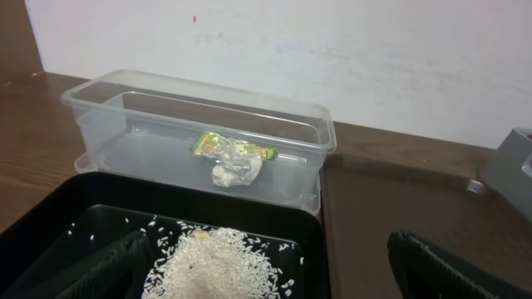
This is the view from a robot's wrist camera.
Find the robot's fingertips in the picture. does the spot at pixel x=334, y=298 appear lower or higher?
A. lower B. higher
A. lower
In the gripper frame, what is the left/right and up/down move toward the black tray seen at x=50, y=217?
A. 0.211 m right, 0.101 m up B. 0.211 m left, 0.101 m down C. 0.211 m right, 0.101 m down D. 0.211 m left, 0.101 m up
B. 0.211 m left, 0.101 m down
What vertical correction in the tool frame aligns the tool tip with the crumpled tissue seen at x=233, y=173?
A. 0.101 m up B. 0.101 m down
B. 0.101 m down
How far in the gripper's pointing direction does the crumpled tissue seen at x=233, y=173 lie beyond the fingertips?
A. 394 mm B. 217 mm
B. 217 mm
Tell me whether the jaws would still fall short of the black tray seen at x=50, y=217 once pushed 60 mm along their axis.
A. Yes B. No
A. Yes
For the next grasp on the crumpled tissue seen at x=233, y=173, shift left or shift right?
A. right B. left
B. left
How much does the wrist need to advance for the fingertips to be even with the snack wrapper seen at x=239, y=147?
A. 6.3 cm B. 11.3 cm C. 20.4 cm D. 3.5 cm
C. 20.4 cm
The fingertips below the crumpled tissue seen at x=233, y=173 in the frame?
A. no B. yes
B. yes
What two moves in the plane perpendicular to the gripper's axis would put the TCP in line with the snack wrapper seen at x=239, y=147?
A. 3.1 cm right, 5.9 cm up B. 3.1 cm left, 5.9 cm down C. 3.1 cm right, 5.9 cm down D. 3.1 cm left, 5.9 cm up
B. 3.1 cm left, 5.9 cm down
